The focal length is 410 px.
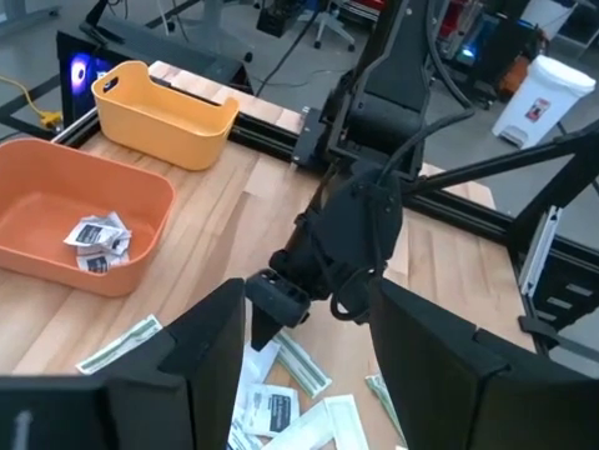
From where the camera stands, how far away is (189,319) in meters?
0.077

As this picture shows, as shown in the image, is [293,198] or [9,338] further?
[293,198]

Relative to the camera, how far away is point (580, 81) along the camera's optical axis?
9.684 ft

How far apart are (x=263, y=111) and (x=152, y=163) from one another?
0.282m

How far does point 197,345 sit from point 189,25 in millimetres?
3180

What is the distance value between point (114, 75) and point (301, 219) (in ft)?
1.402

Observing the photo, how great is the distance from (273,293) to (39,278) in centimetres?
27.3

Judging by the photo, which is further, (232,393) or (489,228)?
(489,228)

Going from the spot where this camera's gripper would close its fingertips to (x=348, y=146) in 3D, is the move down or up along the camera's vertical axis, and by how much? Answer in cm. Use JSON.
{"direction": "up", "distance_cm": 8.6}

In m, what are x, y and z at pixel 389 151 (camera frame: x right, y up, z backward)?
(0.076, 0.062, -0.350)

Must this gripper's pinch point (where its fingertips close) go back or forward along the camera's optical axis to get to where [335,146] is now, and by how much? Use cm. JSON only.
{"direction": "forward", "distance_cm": 23.1}

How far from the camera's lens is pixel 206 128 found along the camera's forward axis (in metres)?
0.690

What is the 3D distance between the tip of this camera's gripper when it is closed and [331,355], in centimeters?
38.4

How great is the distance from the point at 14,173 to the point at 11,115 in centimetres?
174.2

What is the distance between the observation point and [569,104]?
299.6 centimetres

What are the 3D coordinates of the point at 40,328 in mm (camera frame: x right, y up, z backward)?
(-257, -102, -381)

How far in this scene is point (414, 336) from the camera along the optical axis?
8.0 cm

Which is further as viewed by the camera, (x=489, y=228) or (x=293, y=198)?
(x=489, y=228)

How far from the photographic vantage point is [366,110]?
1.117ft

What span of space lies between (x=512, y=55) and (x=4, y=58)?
3.859 metres

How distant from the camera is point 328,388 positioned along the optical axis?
1.441ft

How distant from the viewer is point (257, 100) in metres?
0.829

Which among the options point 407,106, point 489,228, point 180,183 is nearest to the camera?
point 407,106

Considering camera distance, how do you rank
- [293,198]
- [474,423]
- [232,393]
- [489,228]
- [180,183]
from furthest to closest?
1. [489,228]
2. [293,198]
3. [180,183]
4. [232,393]
5. [474,423]

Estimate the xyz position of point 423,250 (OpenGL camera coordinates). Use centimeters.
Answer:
(19.8, -4.1, -66.3)

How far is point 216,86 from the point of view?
821mm

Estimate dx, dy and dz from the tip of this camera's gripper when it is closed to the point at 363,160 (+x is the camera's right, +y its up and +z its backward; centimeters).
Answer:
(4.8, 7.1, -21.5)
